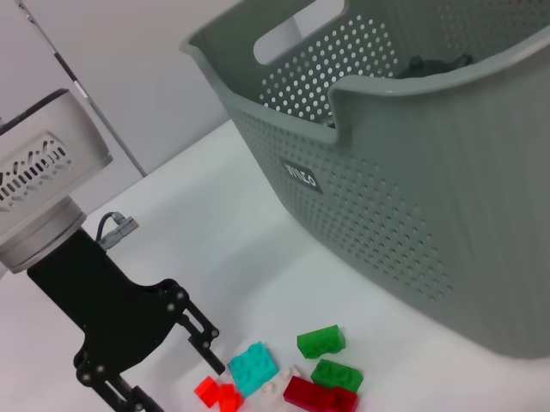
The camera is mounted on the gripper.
How much farther away does pixel (x=228, y=129) sit than pixel (x=302, y=145), in cm? Round it. -> 46 centimeters
Depth to pixel (x=155, y=95), please. Answer in cm. Round it. -> 77 centimeters
Let me check the distance from pixel (x=228, y=129) to pixel (x=487, y=99). Answer in cm. Round it. -> 62 centimeters
checking depth order, pixel (x=487, y=99) or pixel (x=534, y=231) nearer the camera? -> Pixel (x=487, y=99)
